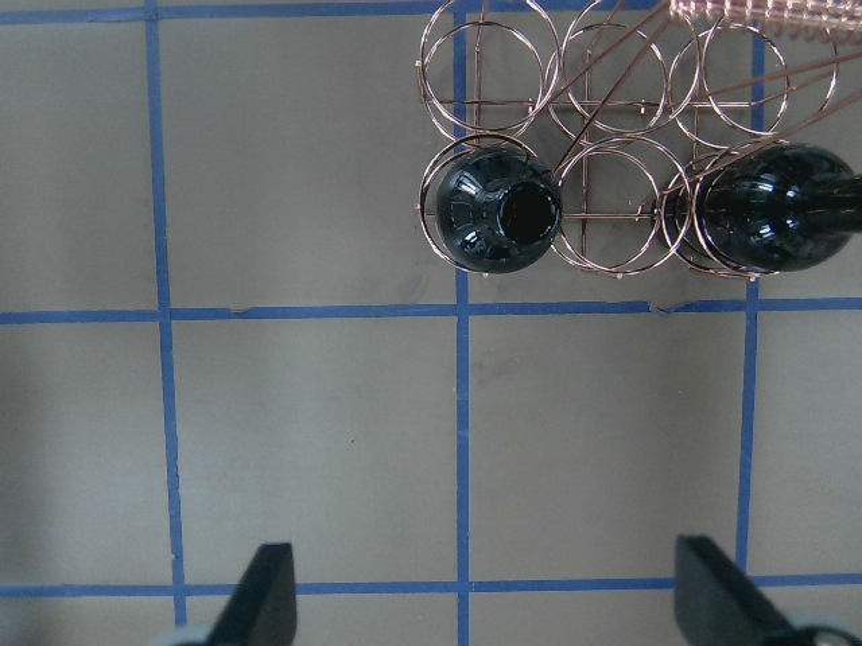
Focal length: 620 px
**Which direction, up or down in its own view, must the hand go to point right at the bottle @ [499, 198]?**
Up

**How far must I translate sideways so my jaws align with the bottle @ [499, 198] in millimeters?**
14 mm right

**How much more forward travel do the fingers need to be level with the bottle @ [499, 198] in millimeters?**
99 mm

